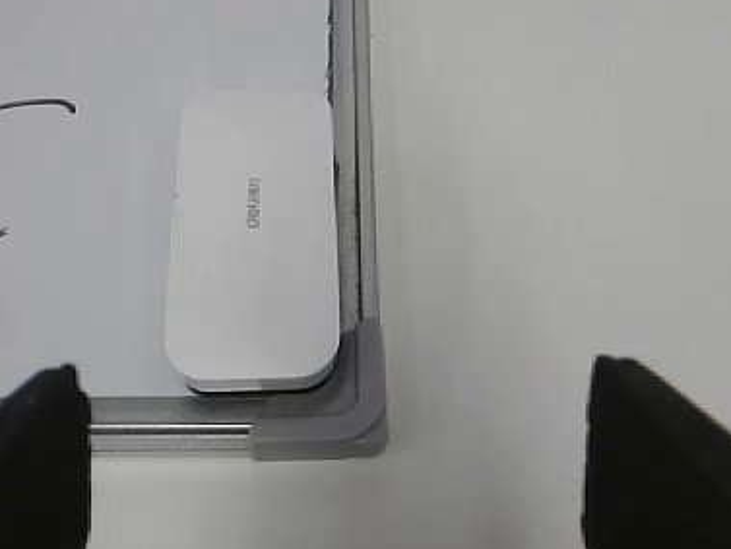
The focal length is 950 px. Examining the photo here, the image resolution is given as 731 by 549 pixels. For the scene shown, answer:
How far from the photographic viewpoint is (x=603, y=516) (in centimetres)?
11.5

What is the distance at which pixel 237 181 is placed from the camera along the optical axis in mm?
355

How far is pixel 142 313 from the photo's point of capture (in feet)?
1.158

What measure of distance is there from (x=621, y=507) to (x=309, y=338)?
0.719ft

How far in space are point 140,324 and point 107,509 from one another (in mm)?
67

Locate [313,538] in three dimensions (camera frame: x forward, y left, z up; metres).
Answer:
(0.314, 0.017, -0.085)

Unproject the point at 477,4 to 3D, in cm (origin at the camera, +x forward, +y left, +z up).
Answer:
(45.3, -5.4, 13.0)

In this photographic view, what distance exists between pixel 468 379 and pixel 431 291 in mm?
38

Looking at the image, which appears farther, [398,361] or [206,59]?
[206,59]

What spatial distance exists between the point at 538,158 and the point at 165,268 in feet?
0.531

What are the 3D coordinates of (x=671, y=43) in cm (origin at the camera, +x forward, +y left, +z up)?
(44.1, -14.2, 10.7)

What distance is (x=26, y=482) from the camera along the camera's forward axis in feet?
0.322

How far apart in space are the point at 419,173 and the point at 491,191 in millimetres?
31

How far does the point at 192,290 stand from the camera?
331mm

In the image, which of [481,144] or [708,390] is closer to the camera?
[708,390]

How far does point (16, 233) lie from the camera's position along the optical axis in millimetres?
371

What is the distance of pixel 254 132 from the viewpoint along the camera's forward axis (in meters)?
0.368

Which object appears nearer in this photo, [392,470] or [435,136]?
[392,470]

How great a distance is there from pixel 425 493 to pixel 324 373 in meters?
0.052

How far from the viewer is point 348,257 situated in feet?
1.194

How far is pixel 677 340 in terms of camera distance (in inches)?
14.04
